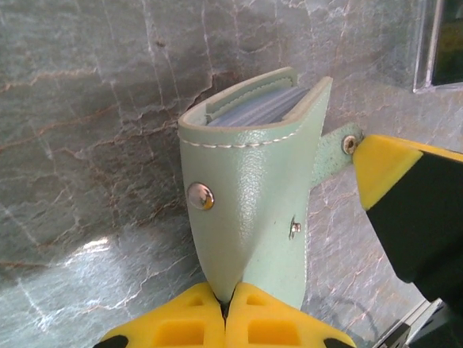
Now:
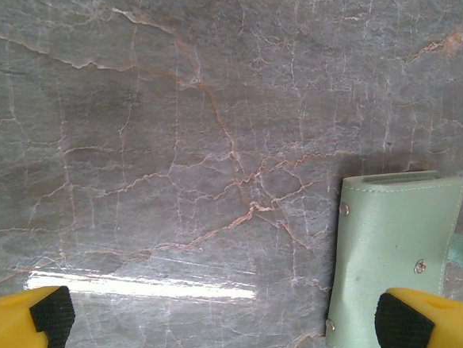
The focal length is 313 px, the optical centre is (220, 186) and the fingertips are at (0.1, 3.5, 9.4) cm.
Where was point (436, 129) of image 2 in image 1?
[246, 9]
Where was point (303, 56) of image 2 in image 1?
out of view
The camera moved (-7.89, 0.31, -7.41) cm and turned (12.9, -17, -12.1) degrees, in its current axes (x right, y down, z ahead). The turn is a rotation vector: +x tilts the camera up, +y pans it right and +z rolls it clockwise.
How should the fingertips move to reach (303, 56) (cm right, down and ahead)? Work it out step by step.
In image 1: out of view, so can't triangulate
Estimated depth: about 14.9 cm
Right of the camera = (x - centre x) * depth / focal length = (303 - 220) * 14.9 / 313 = 4.0 cm
Down from the camera = (y - centre y) * depth / focal length = (56 - 186) * 14.9 / 313 = -6.2 cm
Offset = (right, down, depth) - fingertips = (4.0, -6.2, 14.9) - (0.1, 3.5, 9.4) = (3.9, -9.7, 5.5) cm
Between the fingers? no
